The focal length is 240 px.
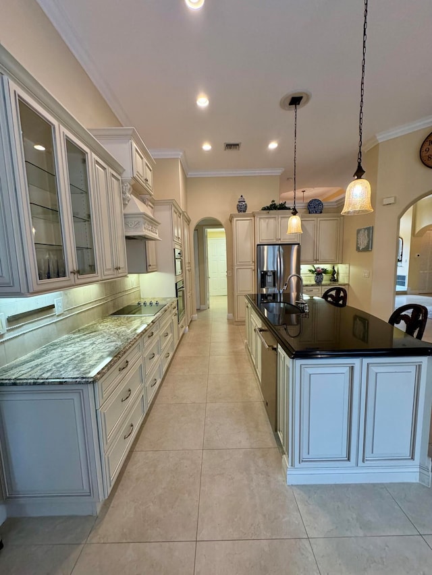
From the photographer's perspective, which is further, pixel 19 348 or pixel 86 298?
pixel 86 298

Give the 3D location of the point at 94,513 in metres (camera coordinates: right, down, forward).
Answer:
(-0.71, 1.32, 1.38)

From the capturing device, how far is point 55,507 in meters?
1.38

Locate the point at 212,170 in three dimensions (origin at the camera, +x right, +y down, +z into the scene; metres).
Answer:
(-0.07, -2.59, 5.24)

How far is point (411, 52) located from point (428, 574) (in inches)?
156

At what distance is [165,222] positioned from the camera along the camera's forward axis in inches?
147

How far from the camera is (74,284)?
1.57 metres

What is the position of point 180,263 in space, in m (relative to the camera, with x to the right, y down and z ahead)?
(-0.63, -0.42, 4.23)

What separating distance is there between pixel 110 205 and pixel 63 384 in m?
1.54

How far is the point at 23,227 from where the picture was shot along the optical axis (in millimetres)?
1146

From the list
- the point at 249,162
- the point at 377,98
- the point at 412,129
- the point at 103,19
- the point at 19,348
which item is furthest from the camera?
the point at 249,162

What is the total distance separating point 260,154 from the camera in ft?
14.7

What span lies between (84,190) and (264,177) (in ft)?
14.8

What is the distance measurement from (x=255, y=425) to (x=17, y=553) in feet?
5.38

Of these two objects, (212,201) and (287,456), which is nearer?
(287,456)

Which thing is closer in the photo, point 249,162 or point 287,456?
point 287,456

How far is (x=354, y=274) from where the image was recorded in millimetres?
4934

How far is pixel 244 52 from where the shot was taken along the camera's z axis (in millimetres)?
2270

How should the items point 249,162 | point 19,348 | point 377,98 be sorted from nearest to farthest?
1. point 19,348
2. point 377,98
3. point 249,162

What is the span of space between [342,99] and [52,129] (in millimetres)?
3343

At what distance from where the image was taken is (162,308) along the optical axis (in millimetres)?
2891

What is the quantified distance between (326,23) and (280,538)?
12.1 ft

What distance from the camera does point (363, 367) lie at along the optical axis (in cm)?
141
